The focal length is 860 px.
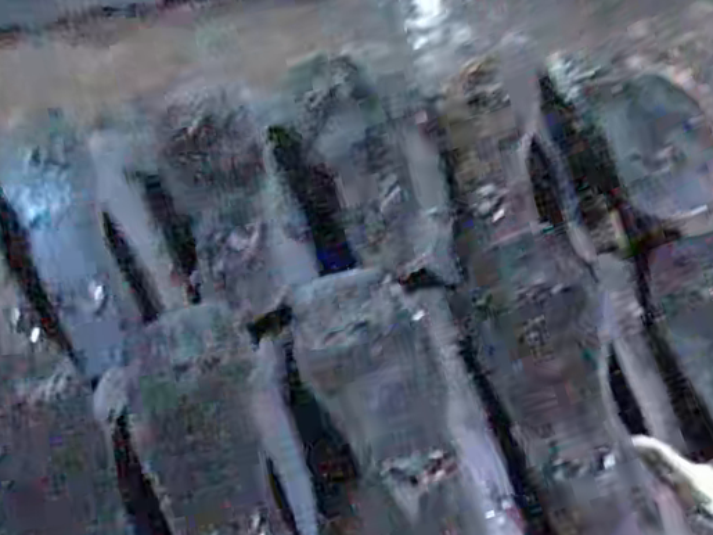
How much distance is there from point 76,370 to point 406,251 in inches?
10.22

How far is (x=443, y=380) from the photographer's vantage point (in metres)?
0.593

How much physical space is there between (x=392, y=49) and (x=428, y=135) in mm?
211

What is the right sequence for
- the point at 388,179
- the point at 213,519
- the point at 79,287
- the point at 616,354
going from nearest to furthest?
1. the point at 213,519
2. the point at 616,354
3. the point at 79,287
4. the point at 388,179

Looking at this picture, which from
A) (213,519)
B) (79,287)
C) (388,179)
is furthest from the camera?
(388,179)

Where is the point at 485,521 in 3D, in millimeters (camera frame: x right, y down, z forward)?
(81, 160, 539)

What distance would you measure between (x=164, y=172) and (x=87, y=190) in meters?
0.062

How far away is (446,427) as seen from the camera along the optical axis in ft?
1.881

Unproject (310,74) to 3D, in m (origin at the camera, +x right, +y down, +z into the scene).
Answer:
(-0.041, -0.173, 0.770)

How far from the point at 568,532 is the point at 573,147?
330 millimetres

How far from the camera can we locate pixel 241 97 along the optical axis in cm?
75.7

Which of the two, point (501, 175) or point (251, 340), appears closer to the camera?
point (251, 340)

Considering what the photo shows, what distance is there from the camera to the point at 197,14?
0.946m

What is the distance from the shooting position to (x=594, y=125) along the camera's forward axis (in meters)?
0.731

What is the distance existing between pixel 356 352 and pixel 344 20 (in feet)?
1.542

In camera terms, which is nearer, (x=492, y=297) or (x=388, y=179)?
(x=492, y=297)

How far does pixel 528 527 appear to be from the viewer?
21.04 inches

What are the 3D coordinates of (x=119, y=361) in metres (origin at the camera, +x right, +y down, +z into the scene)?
(-0.167, 0.066, 0.610)

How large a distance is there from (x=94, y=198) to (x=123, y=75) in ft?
0.728

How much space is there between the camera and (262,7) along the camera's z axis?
950 mm

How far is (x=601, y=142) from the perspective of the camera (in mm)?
719

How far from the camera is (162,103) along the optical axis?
2.489 ft

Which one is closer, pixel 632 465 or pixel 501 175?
pixel 632 465
